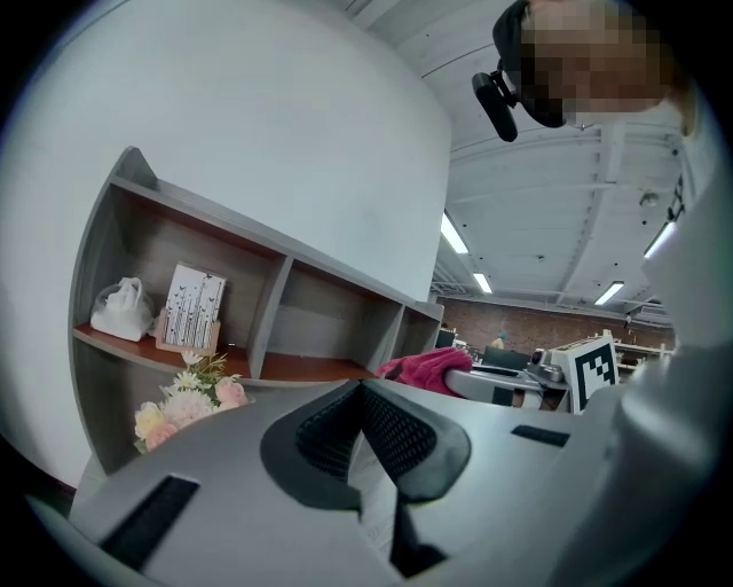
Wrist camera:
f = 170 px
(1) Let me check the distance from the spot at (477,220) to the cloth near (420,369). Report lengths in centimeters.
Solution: 297.0 centimeters
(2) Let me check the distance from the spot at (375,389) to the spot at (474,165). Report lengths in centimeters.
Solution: 225.9 centimeters
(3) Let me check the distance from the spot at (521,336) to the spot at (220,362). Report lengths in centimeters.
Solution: 617.2 centimeters
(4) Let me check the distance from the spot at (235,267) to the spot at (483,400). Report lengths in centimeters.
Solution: 45.0 centimeters
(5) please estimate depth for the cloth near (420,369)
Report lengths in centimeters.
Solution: 18.5 centimeters
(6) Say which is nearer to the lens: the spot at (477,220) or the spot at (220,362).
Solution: The spot at (220,362)
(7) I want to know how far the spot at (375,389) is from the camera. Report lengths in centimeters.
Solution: 9.2 centimeters
